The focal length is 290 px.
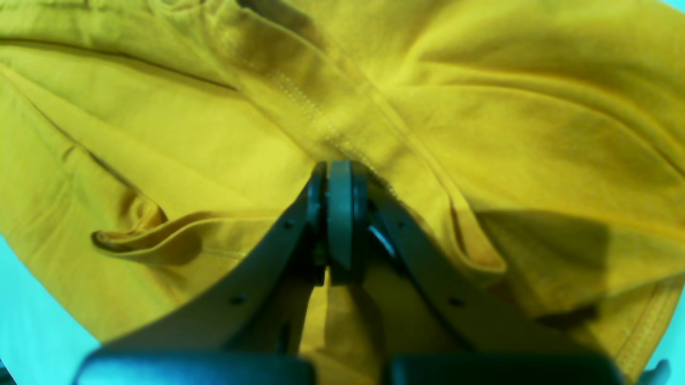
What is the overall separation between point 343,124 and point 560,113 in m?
0.076

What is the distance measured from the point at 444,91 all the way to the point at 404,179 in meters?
0.036

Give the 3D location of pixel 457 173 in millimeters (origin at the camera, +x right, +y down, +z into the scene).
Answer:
(42, -7, 106)

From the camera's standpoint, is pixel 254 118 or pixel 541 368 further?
pixel 254 118

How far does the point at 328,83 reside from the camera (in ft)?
0.391

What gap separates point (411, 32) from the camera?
4.47 inches

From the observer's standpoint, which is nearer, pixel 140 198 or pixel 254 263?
pixel 254 263

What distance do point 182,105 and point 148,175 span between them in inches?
1.58

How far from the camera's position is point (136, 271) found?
5.92 inches

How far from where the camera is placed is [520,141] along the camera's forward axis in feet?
0.339

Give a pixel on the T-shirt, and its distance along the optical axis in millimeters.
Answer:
[343,107], 117 millimeters

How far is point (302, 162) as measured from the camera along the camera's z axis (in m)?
0.130

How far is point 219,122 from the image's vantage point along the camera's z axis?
14.6cm

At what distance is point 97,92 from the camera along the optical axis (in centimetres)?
16.3

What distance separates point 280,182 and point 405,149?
0.057 meters

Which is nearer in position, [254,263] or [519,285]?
[254,263]

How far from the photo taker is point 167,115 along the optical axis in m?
0.153

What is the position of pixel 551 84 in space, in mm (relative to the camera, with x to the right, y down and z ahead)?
(72, -37, 100)
